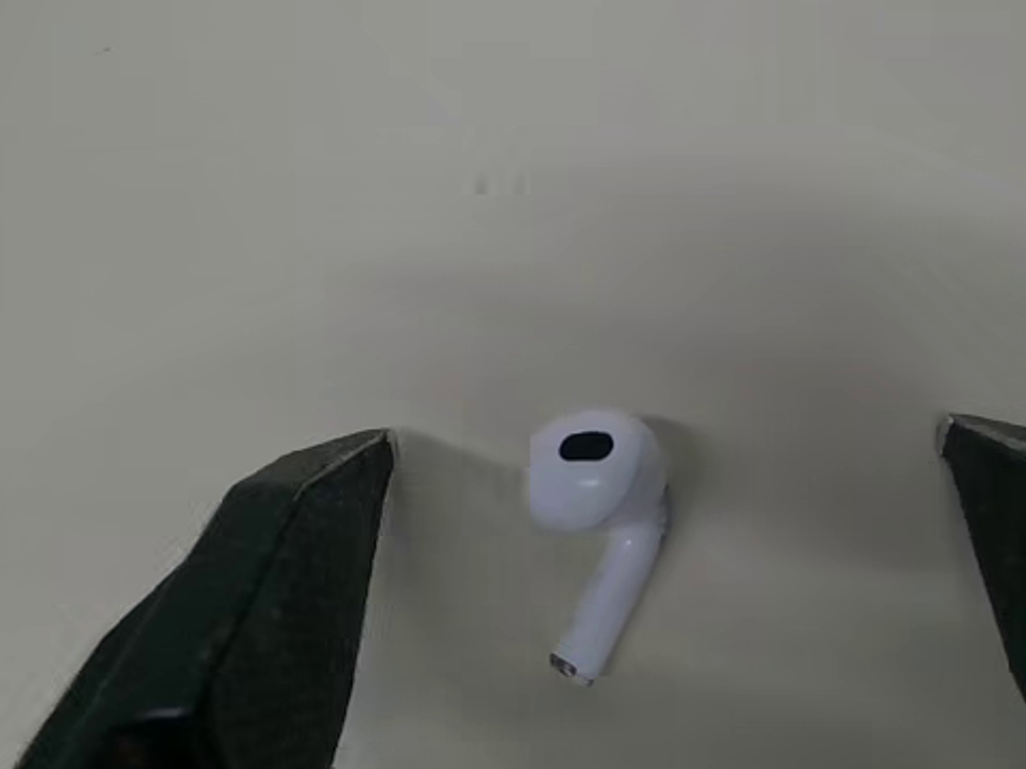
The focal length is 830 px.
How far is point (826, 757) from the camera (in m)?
0.098
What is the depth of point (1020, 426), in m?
0.103
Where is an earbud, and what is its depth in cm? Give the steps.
Position in the image: (595, 473)
Opposite edges: (597, 411), (597, 676)
Apparent size = 676 − 411 = 265 px
Actual size ≈ 3.2 cm
Distance = focal length × actual size / apparent size = 830 × 3.2 / 265 = 10.0 cm
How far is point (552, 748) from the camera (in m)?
0.101
